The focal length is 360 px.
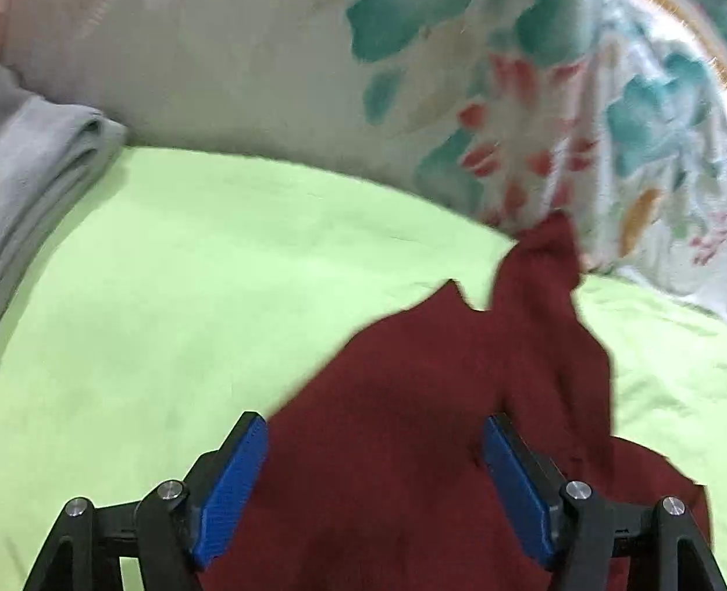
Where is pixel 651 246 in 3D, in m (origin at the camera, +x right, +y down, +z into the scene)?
(0.416, -0.080, 0.395)

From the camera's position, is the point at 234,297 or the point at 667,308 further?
the point at 667,308

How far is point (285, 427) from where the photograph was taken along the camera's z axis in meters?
0.218

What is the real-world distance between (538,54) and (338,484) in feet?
1.213

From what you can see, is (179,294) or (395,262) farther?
(395,262)

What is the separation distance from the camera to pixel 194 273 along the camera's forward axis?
26.8 centimetres

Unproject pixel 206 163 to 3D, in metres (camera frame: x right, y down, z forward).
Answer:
(-0.148, -0.126, 0.301)

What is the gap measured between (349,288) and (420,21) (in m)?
0.235

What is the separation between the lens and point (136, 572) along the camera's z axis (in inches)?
4.98

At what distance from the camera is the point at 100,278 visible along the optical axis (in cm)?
23.8

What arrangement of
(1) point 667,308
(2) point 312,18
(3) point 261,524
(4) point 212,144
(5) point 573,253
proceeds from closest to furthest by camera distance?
1. (3) point 261,524
2. (2) point 312,18
3. (4) point 212,144
4. (5) point 573,253
5. (1) point 667,308

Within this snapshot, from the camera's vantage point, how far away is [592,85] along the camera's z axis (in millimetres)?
256

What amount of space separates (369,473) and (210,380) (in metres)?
0.122

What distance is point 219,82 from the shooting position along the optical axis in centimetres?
25.2

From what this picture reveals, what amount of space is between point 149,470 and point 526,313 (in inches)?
13.27

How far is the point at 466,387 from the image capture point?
0.253 m

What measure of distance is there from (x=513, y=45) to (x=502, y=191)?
0.499 ft

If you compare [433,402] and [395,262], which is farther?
[395,262]

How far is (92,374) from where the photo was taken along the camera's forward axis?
7.69 inches

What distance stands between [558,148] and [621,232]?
6.83 inches

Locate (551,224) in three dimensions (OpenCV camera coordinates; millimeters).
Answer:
(207, -82, 354)

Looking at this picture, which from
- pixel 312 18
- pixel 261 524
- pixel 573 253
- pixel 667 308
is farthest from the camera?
pixel 667 308

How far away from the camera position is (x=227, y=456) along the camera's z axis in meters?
0.083
